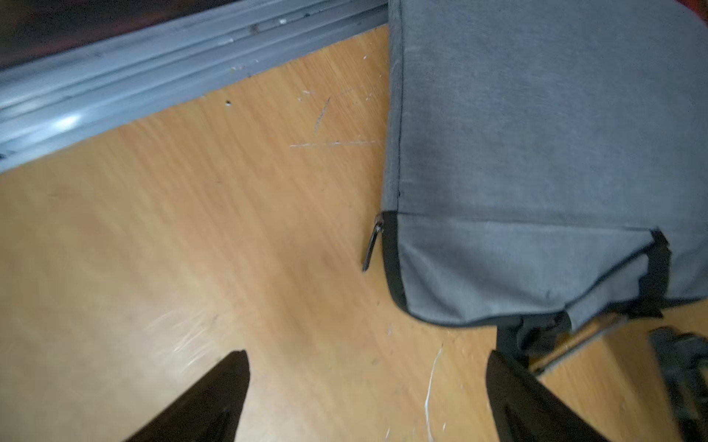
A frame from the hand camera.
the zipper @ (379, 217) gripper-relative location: Right: 1.7 centimeters; up: 1.0 centimeters; forward: 9.5 centimeters
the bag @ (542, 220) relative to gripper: Right: 14.5 centimeters; up: 0.1 centimeters; forward: 10.9 centimeters
